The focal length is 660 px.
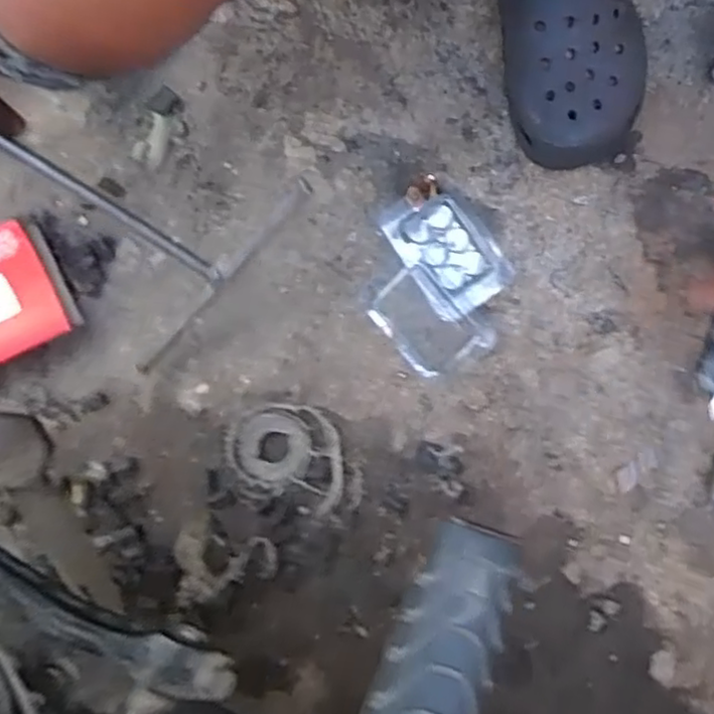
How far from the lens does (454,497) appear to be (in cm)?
52.4

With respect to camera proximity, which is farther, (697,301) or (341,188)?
(341,188)

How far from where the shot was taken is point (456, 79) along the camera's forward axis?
51.8 centimetres

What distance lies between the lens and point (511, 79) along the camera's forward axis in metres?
0.47

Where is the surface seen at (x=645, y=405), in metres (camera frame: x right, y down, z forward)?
(0.222, 0.035, 0.492)

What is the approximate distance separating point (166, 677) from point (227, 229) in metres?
0.34

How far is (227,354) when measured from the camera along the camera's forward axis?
1.856ft

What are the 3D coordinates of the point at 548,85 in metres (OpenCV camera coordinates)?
(0.145, -0.206, 0.455)

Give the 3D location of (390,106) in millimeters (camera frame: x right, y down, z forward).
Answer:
(28, -211, 530)

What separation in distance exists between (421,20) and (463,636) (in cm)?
48.6

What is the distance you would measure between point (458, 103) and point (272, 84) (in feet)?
0.52

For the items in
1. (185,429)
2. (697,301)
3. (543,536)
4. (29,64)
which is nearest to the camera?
(29,64)

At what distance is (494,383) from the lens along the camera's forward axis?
0.52 metres

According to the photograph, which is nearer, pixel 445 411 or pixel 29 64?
pixel 29 64

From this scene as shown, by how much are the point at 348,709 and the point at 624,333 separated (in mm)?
329

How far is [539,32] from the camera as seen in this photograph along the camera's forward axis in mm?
442

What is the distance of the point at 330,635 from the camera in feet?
1.83

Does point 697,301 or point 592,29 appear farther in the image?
point 592,29

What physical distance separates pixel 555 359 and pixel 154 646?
0.31 metres

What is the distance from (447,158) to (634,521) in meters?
0.31

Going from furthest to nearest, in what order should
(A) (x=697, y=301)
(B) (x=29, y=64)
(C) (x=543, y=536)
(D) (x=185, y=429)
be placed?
(D) (x=185, y=429)
(C) (x=543, y=536)
(A) (x=697, y=301)
(B) (x=29, y=64)

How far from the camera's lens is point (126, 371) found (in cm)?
58.9

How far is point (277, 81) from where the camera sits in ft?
1.80
